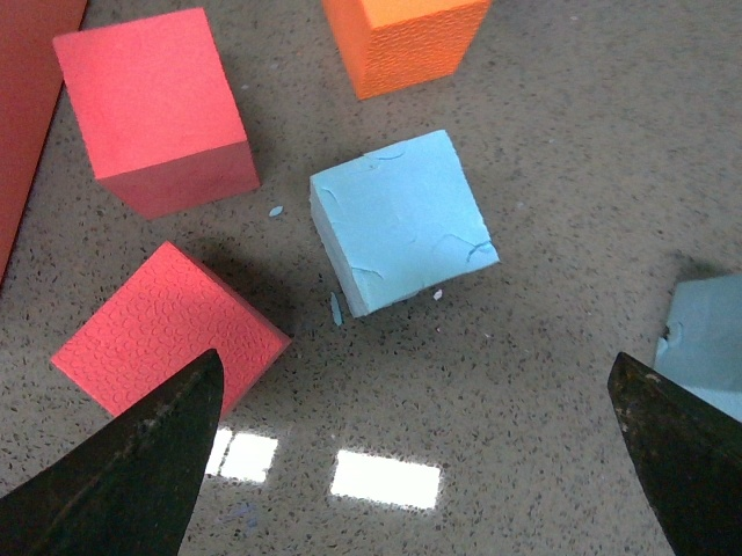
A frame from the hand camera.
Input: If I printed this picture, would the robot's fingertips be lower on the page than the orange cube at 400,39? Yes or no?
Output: Yes
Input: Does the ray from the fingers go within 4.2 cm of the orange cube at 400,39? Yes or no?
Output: No
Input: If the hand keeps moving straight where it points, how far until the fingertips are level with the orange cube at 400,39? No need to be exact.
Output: Around 6 in
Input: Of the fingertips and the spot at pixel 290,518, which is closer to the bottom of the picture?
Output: The spot at pixel 290,518
